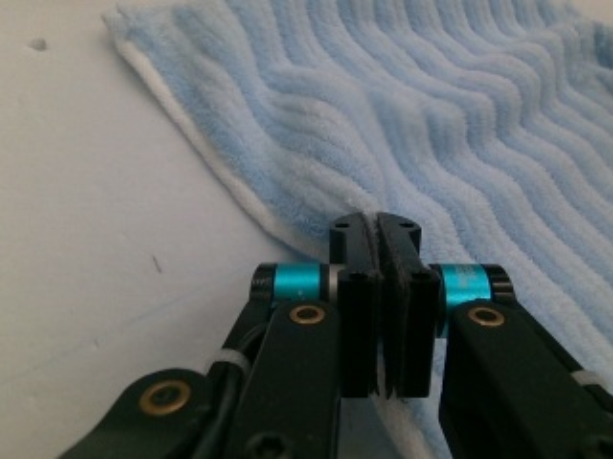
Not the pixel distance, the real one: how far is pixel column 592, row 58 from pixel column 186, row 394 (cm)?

23.8 centimeters

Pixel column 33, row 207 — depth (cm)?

11.8 centimeters

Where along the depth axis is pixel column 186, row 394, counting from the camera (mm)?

56 millimeters

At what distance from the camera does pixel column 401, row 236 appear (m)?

0.089 meters

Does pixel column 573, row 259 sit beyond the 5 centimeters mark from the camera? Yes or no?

yes

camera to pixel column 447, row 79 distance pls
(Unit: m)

0.163 meters

